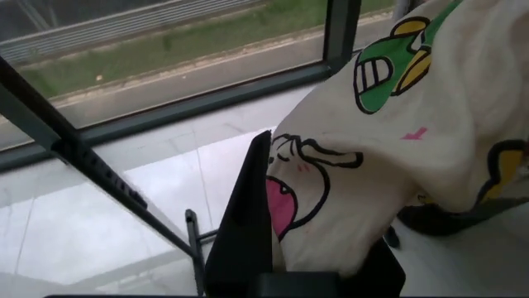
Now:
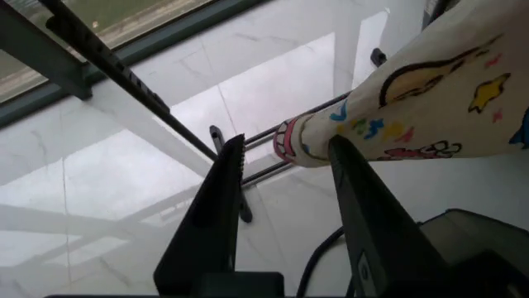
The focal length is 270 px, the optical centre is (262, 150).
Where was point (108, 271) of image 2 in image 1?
out of view
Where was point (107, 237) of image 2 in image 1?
out of view
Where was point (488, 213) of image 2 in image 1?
out of view
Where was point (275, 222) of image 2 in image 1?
out of view
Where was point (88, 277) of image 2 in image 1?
out of view
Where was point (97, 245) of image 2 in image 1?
out of view
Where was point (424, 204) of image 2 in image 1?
out of view
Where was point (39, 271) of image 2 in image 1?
out of view
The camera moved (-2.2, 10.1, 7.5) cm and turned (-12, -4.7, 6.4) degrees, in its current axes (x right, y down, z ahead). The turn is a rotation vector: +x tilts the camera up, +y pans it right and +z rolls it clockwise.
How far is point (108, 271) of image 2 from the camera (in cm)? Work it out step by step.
In image 1: out of view, so can't triangulate
Estimated depth ≈ 101.1 cm
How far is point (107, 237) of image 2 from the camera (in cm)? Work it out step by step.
In image 1: out of view, so can't triangulate
Estimated depth ≈ 106.2 cm
